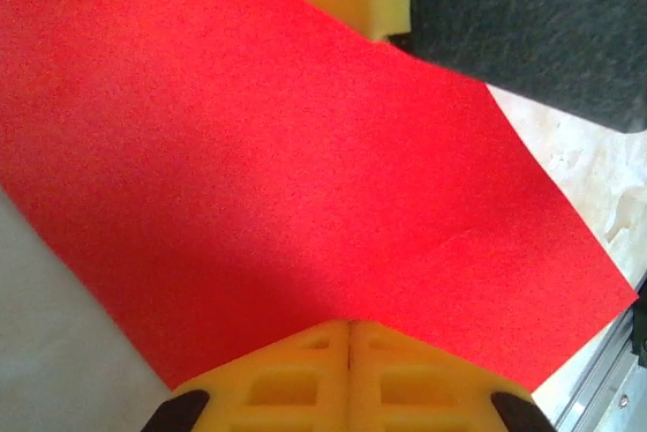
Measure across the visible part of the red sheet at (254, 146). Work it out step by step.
Physical size: about 6.4 cm
Endpoints: (89, 288), (373, 45)
Size in pixels = sqrt((373 - 89)^2 + (288 - 45)^2) = 374 px
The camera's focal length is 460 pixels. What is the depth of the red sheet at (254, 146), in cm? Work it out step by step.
Depth = focal length * physical size / size in pixels = 460 * 6.4 / 374 = 7.9 cm
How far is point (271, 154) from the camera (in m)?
0.077
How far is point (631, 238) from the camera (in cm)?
26.1
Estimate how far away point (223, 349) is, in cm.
8.4
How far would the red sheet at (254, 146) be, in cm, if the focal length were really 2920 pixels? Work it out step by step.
Depth = focal length * physical size / size in pixels = 2920 * 6.4 / 374 = 50.0 cm
